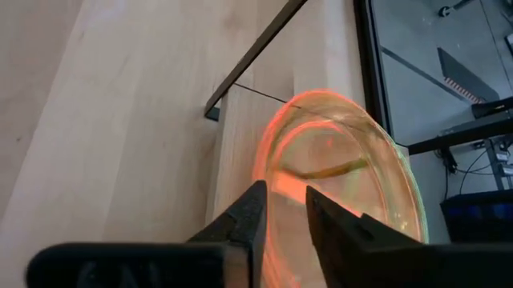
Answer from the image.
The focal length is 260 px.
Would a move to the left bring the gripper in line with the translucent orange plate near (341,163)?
Nope
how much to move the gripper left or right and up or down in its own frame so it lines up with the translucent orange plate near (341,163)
Right by 5.2 centimeters, down by 2.4 centimeters
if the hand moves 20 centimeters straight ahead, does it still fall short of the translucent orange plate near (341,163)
Nope
